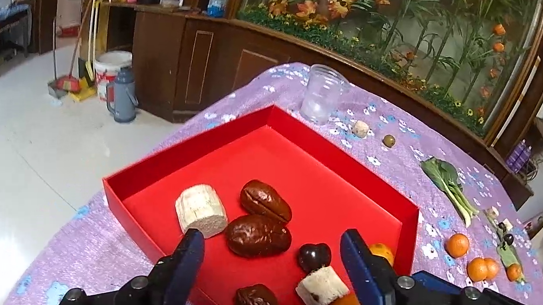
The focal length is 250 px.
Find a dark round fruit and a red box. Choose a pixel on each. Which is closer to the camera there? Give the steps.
Dark round fruit: pixel (314, 256), depth ≈ 18.1 cm
Red box: pixel (178, 155), depth ≈ 21.0 cm
Comparison: 18.1 < 21.0
Closer to the camera: dark round fruit
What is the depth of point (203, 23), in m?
1.187
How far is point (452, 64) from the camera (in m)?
1.081
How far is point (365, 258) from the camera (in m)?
0.089
